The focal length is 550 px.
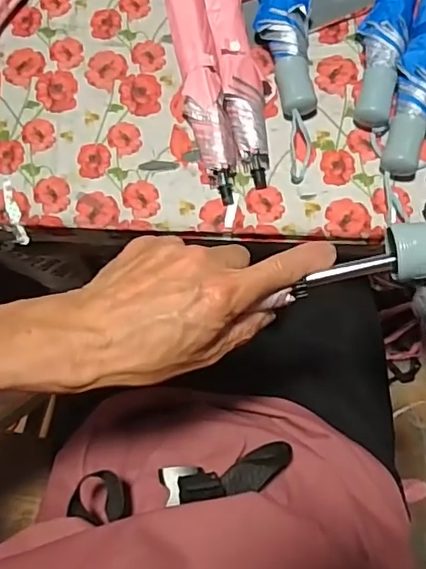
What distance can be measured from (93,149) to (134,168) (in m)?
0.054

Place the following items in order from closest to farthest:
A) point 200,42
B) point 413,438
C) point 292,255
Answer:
1. point 292,255
2. point 200,42
3. point 413,438

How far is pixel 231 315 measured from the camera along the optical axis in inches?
12.90

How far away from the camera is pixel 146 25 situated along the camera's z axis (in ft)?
2.097

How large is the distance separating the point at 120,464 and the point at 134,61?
437mm

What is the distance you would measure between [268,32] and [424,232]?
36.1 cm

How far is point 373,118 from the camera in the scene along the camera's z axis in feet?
1.916

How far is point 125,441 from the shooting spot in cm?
50.4

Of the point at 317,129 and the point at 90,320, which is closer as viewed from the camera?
the point at 90,320

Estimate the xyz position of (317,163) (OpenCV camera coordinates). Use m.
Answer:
(0.114, -0.133, 0.594)

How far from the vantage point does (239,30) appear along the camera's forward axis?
1.959 feet

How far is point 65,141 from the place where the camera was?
61.7cm

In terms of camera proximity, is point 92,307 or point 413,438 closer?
point 92,307

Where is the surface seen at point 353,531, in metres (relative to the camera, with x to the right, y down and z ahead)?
(0.109, 0.188, 0.458)

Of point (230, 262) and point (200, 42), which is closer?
point (230, 262)

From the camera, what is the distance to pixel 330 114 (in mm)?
605

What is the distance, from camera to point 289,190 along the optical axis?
59.2 centimetres

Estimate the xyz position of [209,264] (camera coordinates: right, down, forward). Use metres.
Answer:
(-0.002, -0.013, 0.334)

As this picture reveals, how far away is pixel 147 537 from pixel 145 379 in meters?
0.097

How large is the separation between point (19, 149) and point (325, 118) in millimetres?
350

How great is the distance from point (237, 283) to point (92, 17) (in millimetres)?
484

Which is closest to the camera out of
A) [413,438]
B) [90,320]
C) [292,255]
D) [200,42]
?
[90,320]

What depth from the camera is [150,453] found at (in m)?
0.490
